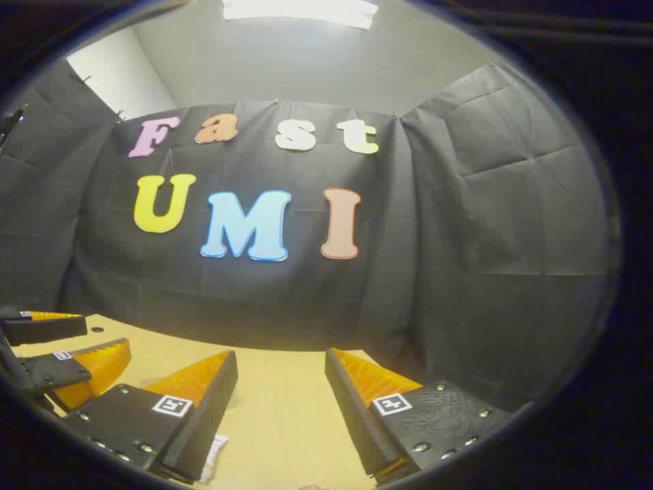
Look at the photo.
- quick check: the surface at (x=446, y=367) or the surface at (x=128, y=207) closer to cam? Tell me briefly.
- The surface at (x=446, y=367) is nearer.
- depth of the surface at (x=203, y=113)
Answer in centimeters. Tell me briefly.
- That's 96.0 centimetres.
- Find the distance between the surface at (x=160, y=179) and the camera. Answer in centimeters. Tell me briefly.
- I'd estimate 79.6 centimetres.
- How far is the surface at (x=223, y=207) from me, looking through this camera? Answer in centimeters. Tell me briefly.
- About 84.5 centimetres.
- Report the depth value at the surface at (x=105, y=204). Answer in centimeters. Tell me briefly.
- That's 66.7 centimetres.
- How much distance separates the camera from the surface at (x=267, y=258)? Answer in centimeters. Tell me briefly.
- Close to 81.9 centimetres.
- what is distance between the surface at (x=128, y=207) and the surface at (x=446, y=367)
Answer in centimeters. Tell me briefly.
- I get 159.3 centimetres.
